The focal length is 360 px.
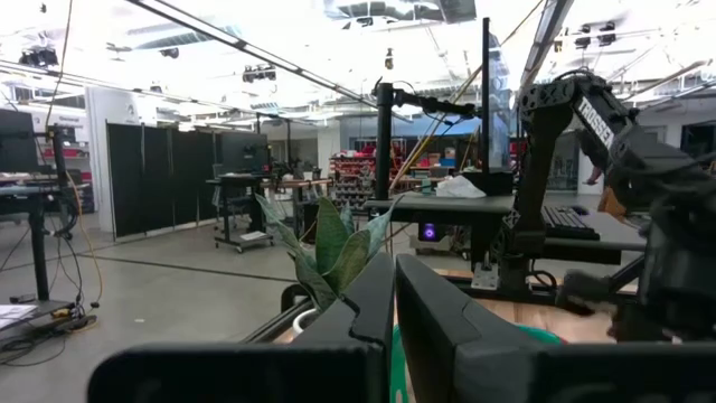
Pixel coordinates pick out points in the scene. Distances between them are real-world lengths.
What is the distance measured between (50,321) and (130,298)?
0.516 m

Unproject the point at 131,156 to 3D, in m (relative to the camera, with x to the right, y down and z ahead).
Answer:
(-2.662, -0.563, 4.161)

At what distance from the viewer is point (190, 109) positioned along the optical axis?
200.17 inches

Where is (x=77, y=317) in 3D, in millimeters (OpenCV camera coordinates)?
(-1806, 716, 2281)

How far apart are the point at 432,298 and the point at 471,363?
0.080 feet

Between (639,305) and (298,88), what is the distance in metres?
5.060

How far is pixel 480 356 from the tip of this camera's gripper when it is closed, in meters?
0.061

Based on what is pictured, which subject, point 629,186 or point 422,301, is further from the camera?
point 629,186

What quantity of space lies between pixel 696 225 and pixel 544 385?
1.431 feet

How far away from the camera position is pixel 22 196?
6.830 feet

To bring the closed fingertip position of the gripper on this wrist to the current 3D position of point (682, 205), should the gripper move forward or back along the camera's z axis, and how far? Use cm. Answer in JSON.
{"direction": "forward", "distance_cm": 24.8}

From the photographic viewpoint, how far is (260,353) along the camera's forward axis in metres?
0.035

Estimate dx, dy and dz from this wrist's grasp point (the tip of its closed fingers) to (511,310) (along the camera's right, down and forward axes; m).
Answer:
(0.264, 0.174, 0.547)

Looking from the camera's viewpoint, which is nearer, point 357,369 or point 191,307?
point 357,369

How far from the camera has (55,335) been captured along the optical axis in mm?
2150

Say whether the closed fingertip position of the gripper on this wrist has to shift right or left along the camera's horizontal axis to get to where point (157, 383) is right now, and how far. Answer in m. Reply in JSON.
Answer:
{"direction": "left", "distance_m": 0.031}

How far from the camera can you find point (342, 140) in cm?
520.7

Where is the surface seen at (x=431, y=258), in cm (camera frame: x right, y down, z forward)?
(65.4, 49.7, 339.2)

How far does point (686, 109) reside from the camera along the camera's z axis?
4.458 m

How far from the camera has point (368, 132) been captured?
5102 millimetres

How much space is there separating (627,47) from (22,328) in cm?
618.4

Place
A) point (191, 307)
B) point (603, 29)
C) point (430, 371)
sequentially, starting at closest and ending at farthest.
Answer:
point (430, 371), point (191, 307), point (603, 29)

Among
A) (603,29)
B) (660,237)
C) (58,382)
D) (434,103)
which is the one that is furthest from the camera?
(603,29)

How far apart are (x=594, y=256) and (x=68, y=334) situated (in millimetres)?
2747

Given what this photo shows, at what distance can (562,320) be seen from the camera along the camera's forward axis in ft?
2.015

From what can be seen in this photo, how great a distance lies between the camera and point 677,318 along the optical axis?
341 millimetres

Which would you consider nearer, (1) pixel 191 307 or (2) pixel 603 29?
(1) pixel 191 307
